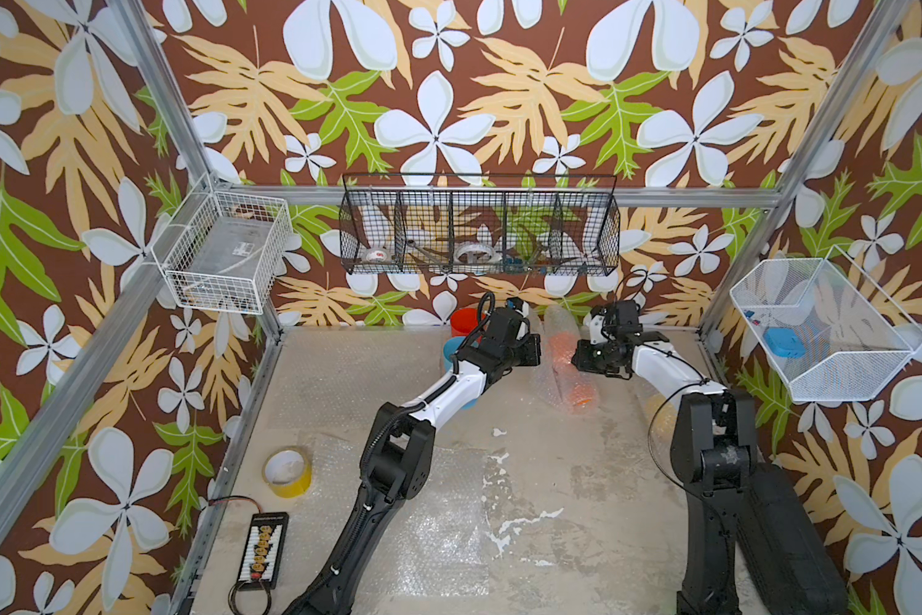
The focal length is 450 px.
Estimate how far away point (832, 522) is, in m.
0.830
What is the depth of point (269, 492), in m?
0.929
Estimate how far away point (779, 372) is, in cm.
74.9
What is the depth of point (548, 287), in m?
1.168
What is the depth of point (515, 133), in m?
0.865
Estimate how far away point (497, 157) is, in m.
0.904
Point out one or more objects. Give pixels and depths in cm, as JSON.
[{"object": "white wire basket", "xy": [225, 250], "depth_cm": 87.5}, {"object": "blue object in basket", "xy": [785, 342], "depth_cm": 83.4}, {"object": "white tape roll in basket", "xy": [473, 247], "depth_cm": 100.0}, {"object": "black wire basket", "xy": [420, 223], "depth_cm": 101.9}]
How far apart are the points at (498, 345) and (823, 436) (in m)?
0.635
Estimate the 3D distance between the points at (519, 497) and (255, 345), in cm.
78.9
